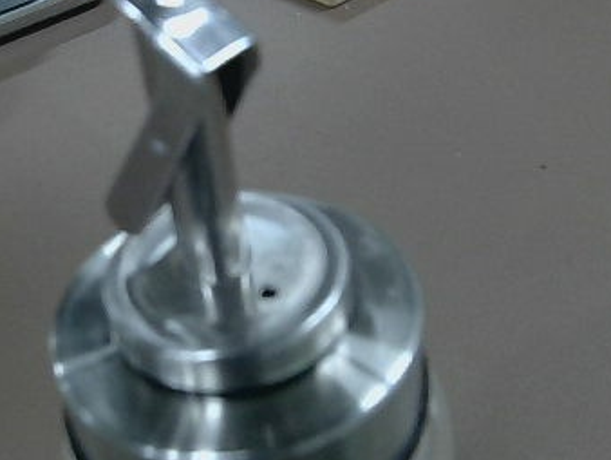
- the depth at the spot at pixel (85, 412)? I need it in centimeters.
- ~10.2 centimeters
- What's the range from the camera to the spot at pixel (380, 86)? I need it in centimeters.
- ~46.2 centimeters
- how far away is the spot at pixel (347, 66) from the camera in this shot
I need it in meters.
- ~0.482 meters
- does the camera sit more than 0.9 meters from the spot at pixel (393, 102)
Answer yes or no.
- no
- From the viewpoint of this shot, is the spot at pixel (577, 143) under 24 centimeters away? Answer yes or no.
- no
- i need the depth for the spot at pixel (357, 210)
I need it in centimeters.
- ~38.4 centimeters
